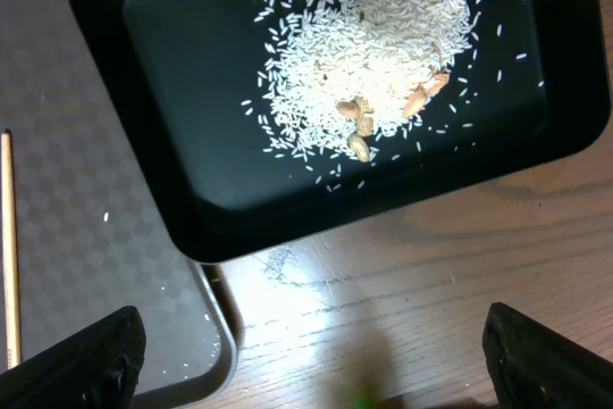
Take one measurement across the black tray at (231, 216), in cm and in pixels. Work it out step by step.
Real span ~ 27.6 cm
Edge pixels: (125, 131), (602, 131)
Span in the image = 602 - 125 = 477 px
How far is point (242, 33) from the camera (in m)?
0.234
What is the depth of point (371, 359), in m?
0.297
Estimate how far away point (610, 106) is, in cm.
20.6
